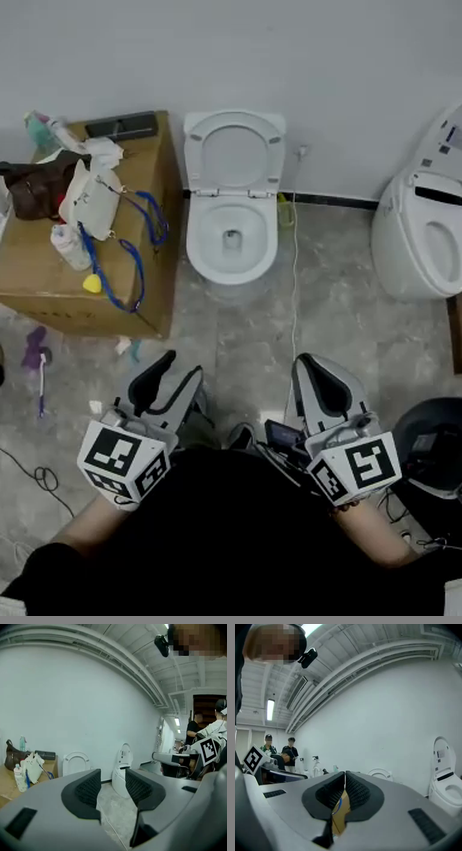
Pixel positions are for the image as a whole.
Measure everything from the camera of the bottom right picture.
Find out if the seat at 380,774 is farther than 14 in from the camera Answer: Yes
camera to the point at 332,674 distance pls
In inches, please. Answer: 43.4
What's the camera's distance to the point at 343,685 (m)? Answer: 1.480
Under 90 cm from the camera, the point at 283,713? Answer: No
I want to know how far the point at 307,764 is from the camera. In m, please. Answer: 2.388
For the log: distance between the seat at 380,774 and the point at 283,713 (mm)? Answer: 3913
